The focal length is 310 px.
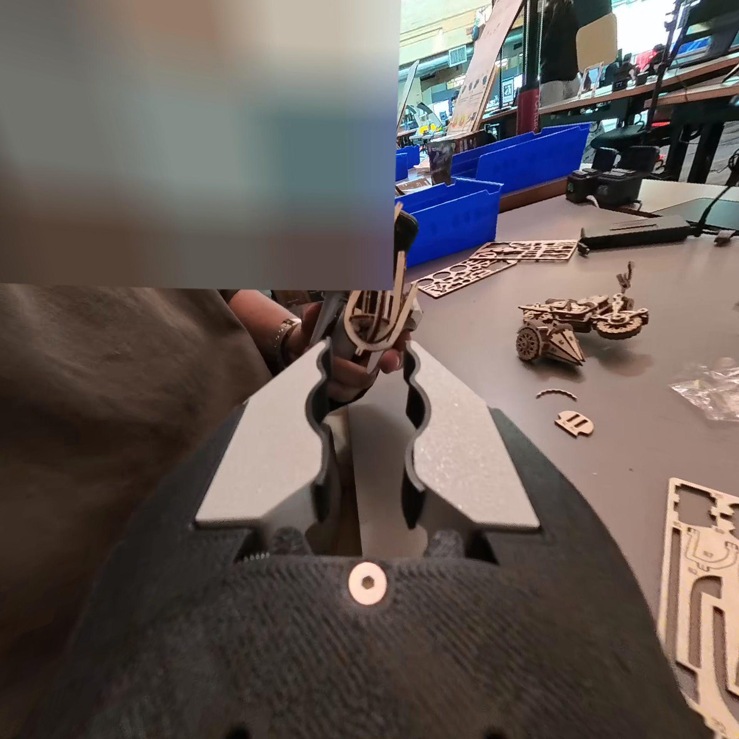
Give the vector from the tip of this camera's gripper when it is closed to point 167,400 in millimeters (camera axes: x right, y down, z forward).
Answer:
(-138, 36, 60)

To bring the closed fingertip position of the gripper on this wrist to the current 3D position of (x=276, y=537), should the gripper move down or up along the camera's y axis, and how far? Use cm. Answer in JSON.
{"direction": "down", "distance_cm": 4.6}

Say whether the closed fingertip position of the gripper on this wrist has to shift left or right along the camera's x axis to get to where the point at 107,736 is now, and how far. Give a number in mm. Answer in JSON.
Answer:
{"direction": "left", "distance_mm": 31}

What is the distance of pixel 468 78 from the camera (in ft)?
3.812

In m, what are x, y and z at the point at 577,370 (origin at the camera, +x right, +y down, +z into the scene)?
(0.210, 0.001, 0.312)

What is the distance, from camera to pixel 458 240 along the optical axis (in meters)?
0.638

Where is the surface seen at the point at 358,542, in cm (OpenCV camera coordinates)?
(-0.9, 13.2, 23.7)

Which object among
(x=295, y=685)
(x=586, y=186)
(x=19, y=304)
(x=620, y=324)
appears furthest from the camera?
(x=586, y=186)

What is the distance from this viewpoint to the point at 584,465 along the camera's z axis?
0.236 metres

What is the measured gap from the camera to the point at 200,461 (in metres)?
0.075

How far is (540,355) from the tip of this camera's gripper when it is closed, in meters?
0.250

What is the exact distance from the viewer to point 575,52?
2242 millimetres

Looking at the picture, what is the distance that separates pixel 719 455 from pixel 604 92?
111.40 inches

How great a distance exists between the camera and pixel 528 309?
0.377m

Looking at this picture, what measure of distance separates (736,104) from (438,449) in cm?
243.6

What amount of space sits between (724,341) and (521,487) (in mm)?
380

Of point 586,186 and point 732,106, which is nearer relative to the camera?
point 586,186

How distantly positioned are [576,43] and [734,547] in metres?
3.154

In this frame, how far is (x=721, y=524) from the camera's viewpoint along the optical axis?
0.606ft

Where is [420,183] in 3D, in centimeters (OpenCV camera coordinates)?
(20.3, -73.9, 123.1)

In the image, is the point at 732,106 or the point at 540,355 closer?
the point at 540,355

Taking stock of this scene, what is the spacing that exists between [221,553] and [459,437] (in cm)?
5.9

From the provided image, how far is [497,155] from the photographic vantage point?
76.5 centimetres

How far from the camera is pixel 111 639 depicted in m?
0.047

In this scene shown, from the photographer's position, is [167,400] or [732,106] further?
[732,106]

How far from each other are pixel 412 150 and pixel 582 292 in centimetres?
178.3

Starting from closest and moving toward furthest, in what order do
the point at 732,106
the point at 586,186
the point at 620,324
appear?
the point at 620,324 < the point at 586,186 < the point at 732,106
